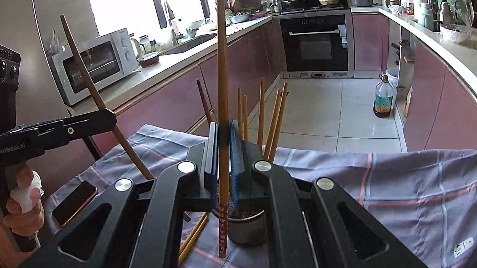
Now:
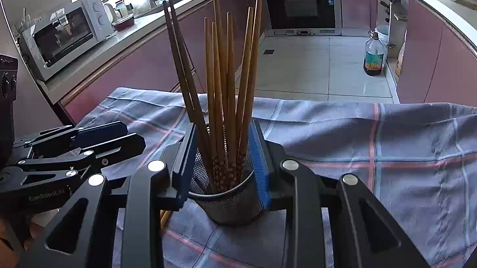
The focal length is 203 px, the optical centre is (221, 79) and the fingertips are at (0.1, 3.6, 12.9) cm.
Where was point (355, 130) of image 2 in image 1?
[349, 176]
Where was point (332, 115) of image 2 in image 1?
[333, 164]
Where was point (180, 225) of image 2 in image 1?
[206, 245]
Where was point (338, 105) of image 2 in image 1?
[339, 156]
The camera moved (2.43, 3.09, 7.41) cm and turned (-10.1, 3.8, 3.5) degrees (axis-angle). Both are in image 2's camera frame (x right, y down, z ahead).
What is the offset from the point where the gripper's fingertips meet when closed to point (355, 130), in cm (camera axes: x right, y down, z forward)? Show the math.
Same point in image 1: (349, 176)
Lens distortion: too large to triangulate
Depth: about 22.4 cm
Right of the camera: about 18.1 cm
Down from the camera: about 6.9 cm
Offset = (right, down, depth) - fingertips = (18.1, 6.9, 22.4) - (0.1, 3.6, 12.9) = (18.0, 3.3, 9.5) cm
Would closing now pinch that exact spot? no
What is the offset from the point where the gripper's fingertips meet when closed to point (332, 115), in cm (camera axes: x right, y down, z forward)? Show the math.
Same point in image 1: (333, 164)
Lens distortion: too large to triangulate
Depth: about 25.8 cm
Right of the camera: about 16.0 cm
Down from the camera: about 5.2 cm
Offset = (right, down, depth) - fingertips = (16.0, 5.2, 25.8) - (0.1, 3.6, 12.9) = (15.9, 1.6, 12.9) cm
Would closing now pinch that exact spot? no
